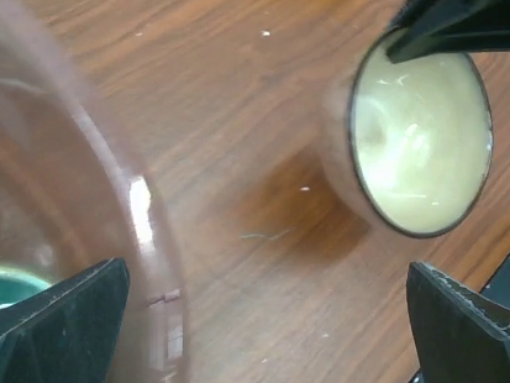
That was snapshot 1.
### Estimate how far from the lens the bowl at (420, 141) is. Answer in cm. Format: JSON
{"estimate_cm": 33.8}

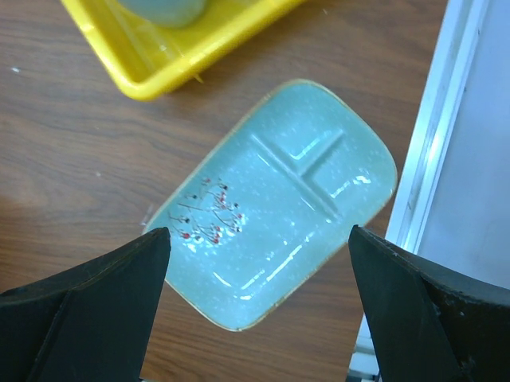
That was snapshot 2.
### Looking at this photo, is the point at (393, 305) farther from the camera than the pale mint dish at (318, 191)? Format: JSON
{"estimate": false}

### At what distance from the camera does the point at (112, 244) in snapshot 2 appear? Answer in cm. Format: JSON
{"estimate_cm": 30.8}

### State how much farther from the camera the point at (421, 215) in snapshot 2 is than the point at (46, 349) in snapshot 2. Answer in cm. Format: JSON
{"estimate_cm": 24.9}

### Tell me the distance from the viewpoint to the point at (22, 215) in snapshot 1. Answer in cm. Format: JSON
{"estimate_cm": 31.6}

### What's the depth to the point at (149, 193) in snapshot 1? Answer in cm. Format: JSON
{"estimate_cm": 18.2}

